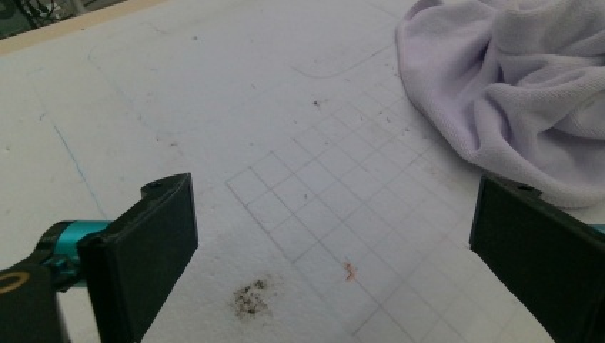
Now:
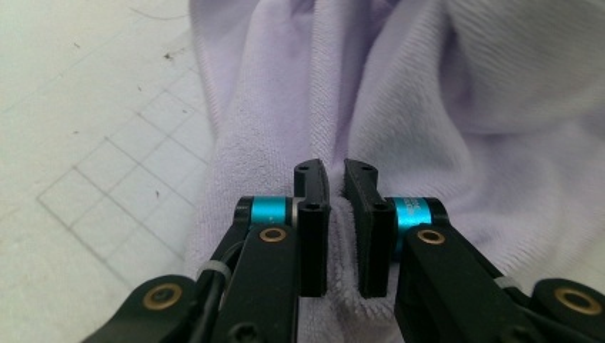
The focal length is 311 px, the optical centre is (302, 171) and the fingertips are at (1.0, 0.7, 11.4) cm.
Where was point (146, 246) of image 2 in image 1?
[296, 230]
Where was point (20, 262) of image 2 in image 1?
[214, 221]
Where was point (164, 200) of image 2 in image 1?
[310, 202]
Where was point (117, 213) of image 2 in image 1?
[277, 203]
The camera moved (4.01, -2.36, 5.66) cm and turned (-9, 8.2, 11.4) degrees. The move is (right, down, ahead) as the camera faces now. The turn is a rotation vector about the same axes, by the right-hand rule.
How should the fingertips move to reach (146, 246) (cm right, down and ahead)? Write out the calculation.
In image 1: (296, 230)
Lens distortion: small
Corrected for the turn = (296, 230) rotated by (9, -8.2, -11.4) degrees = (259, 185)
Parallax in x = 259 - 146 = 113 px
Pixels from centre = 259 - 302 = -43 px
Depth = (focal length * move right - pixels from centre * move ahead) / parallax = (311 * 4.01 - (-43) * 5.66) / 113 = (1247.11 - (-243.38)) / 113 = 1490.49 / 113 = 13.2 cm
Right of the camera = (x - centre x) * depth / focal length = (146 - 302) * 13.2 / 311 = -6.6 cm
Down from the camera = (y - centre y) * depth / focal length = (246 - 171) * 13.2 / 311 = 3.2 cm
From the fingertips = (right, down, depth) - fingertips = (-6.6, 3.2, 13.2) - (1.0, 0.7, 11.4) = (-7.6, 2.5, 1.8) cm
Between the fingers? no
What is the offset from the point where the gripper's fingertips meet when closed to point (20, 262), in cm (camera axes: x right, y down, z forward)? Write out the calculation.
In image 1: (214, 221)
Lens distortion: small
Corrected for the turn = (214, 221) rotated by (9, -8.2, -11.4) degrees = (173, 195)
Parallax in x = 173 - 20 = 153 px
Pixels from centre = 173 - 302 = -129 px
Depth = (focal length * move right - pixels from centre * move ahead) / parallax = (311 * 4.01 - (-129) * 5.66) / 153 = (1247.11 - (-730.14)) / 153 = 1977.25 / 153 = 12.9 cm
Right of the camera = (x - centre x) * depth / focal length = (20 - 302) * 12.9 / 311 = -11.7 cm
Down from the camera = (y - centre y) * depth / focal length = (262 - 171) * 12.9 / 311 = 3.8 cm
From the fingertips = (right, down, depth) - fingertips = (-11.7, 3.8, 12.9) - (1.0, 0.7, 11.4) = (-12.7, 3.1, 1.5) cm
Between the fingers? no
